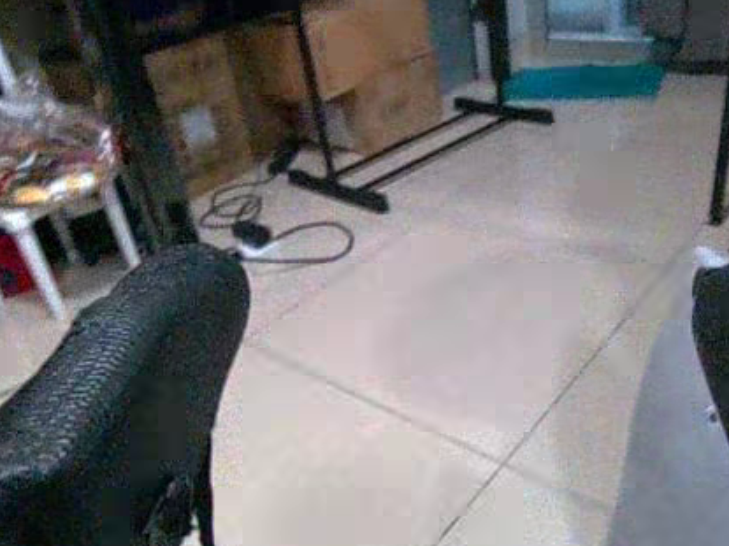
**Find the small white stool and give the pixel.**
<16, 216>

